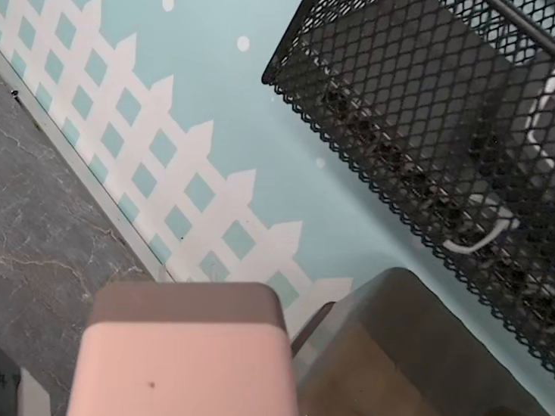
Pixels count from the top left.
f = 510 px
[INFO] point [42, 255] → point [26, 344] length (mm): 89
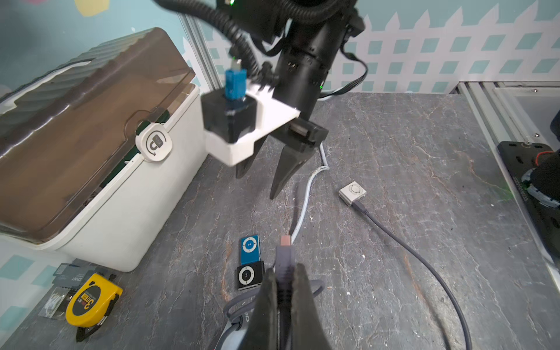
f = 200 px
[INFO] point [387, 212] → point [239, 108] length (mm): 298
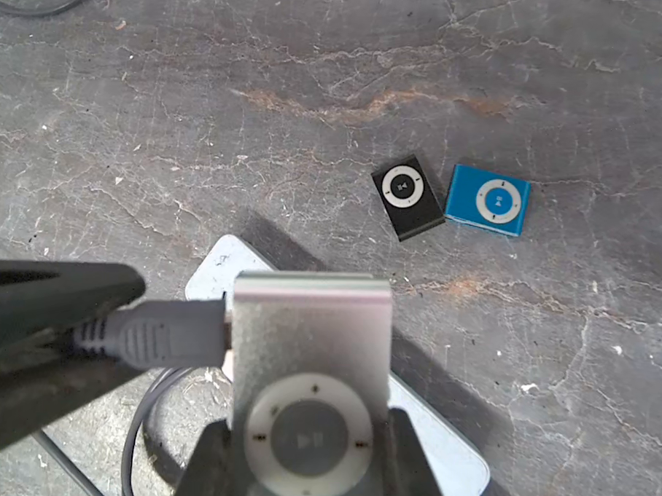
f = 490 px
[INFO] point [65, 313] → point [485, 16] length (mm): 291
